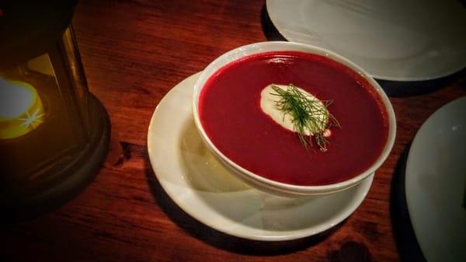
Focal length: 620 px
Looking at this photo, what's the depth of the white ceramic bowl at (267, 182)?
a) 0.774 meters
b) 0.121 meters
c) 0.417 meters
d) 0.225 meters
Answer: c
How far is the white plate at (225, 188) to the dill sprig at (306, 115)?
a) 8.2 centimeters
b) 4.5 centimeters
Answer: a
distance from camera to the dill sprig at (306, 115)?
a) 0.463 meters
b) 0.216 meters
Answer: a
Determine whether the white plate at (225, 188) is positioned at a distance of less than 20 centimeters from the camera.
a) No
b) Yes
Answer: a
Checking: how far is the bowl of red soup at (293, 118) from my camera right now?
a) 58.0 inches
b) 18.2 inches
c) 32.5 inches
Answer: b
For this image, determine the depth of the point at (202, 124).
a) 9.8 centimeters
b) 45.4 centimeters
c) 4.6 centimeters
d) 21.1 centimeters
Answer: b
